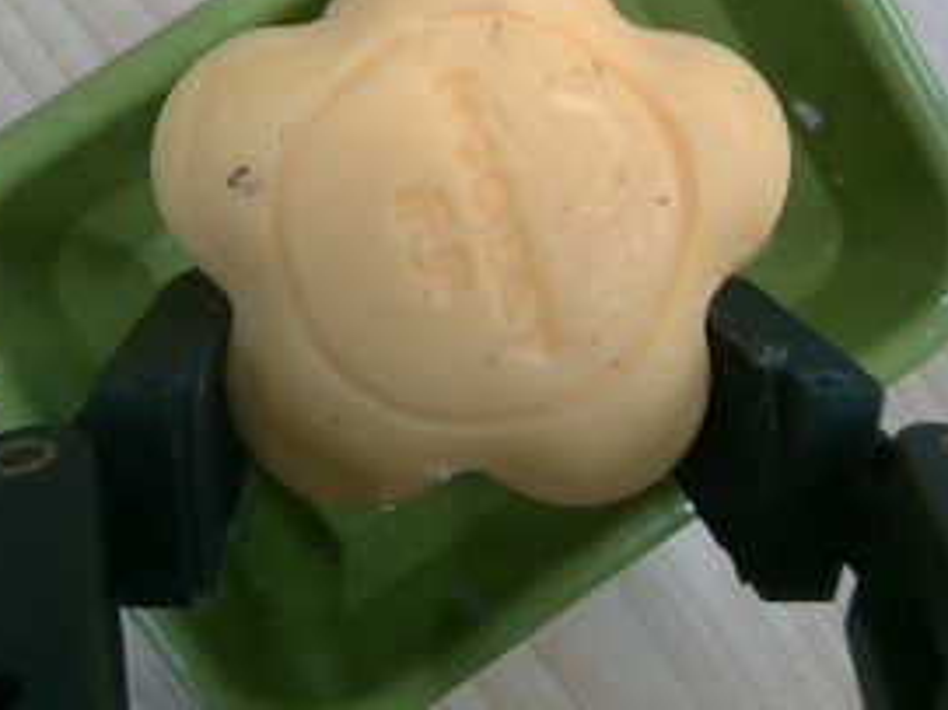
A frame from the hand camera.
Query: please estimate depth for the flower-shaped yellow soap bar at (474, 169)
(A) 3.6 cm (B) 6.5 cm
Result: (B)
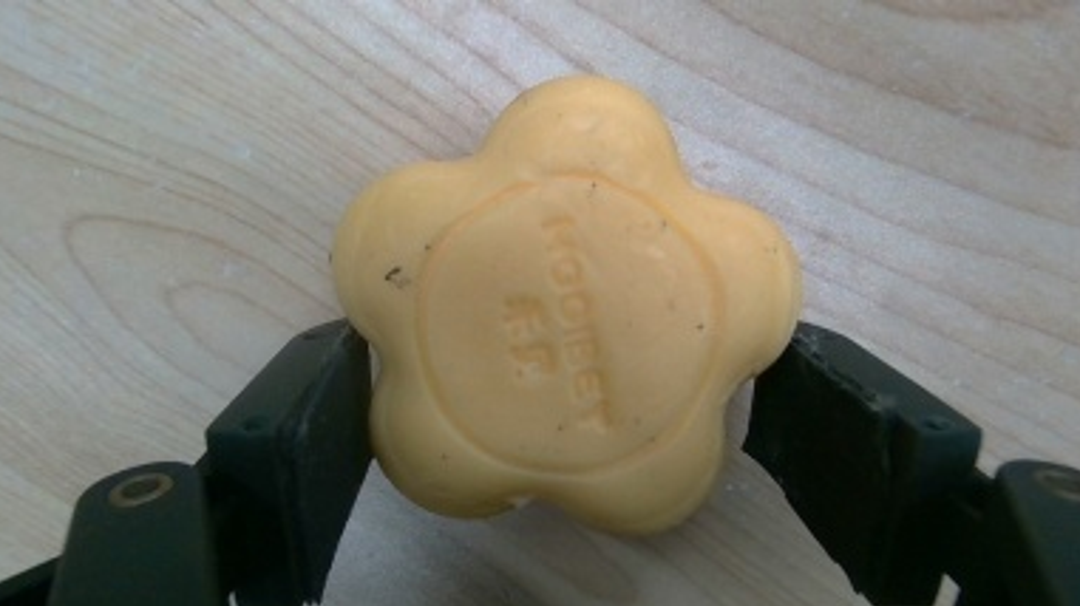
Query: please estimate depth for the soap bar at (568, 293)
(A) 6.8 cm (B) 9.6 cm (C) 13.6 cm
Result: (A)
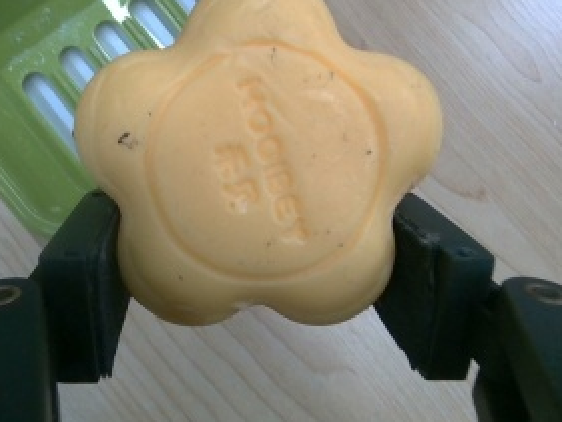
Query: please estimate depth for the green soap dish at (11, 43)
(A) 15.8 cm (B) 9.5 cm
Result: (A)
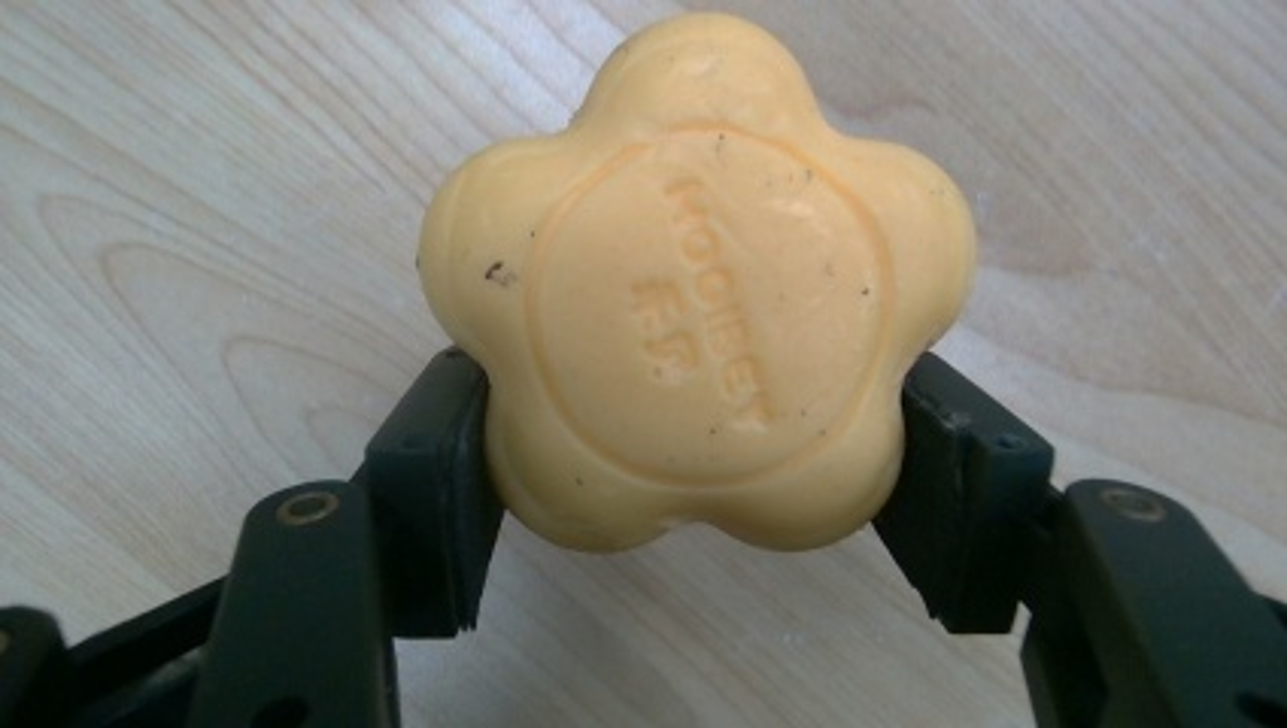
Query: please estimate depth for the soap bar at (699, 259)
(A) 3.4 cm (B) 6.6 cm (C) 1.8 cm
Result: (B)
